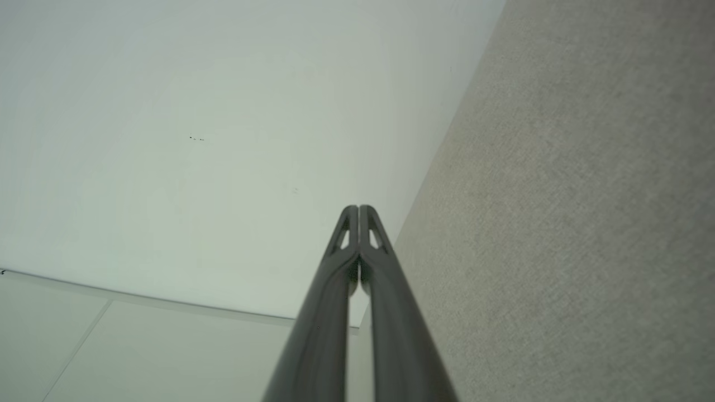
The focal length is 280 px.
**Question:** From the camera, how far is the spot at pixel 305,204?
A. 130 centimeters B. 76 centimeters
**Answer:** B. 76 centimeters

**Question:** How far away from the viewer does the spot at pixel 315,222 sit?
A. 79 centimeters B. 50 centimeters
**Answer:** A. 79 centimeters

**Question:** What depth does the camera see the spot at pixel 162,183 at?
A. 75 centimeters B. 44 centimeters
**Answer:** A. 75 centimeters

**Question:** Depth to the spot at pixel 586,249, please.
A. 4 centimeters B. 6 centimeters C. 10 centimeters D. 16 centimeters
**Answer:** D. 16 centimeters

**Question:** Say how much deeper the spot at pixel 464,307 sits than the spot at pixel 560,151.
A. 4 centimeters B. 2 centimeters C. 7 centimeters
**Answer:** C. 7 centimeters

